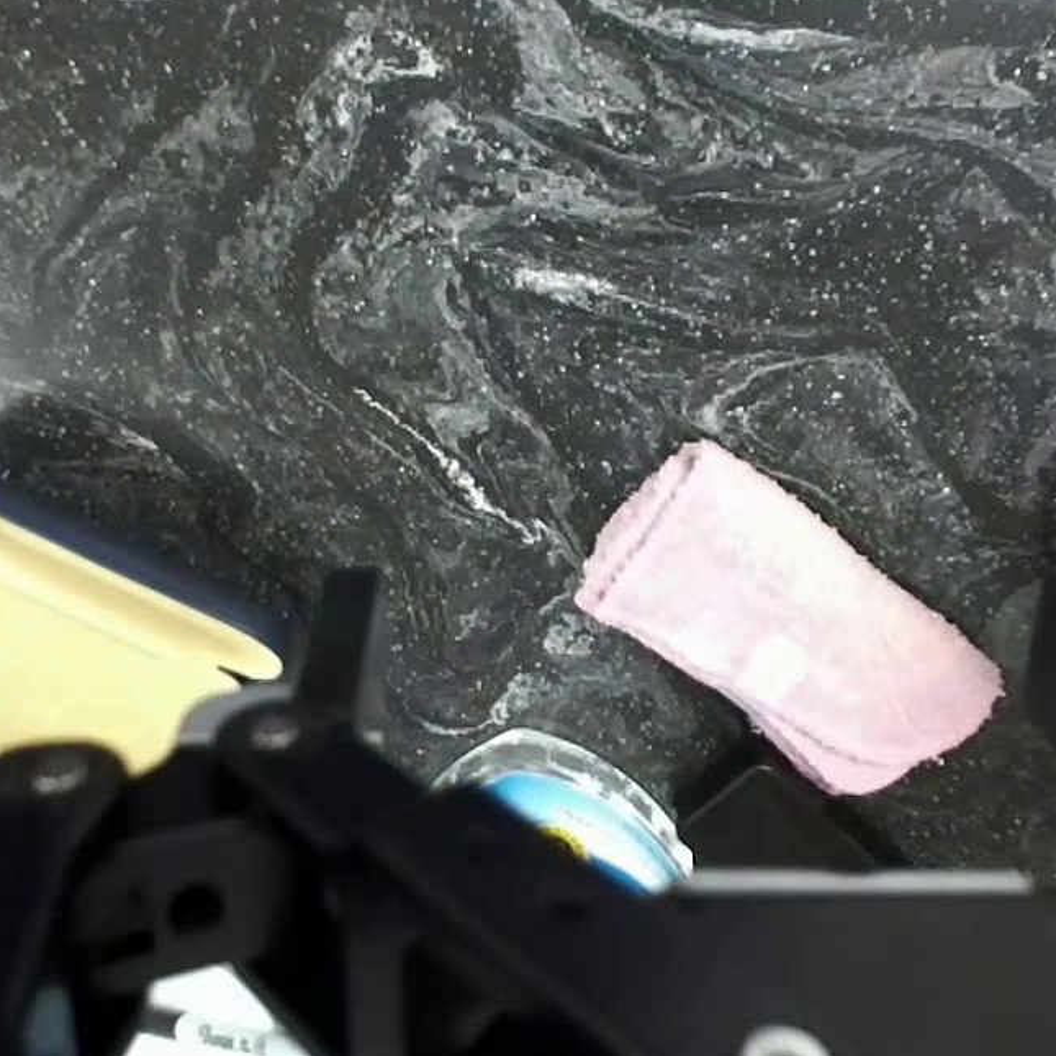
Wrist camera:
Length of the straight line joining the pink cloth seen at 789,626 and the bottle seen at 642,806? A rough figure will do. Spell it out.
Ninety-eight millimetres

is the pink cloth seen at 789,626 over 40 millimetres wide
Yes

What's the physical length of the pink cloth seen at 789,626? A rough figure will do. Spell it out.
One hundred fifty-two millimetres

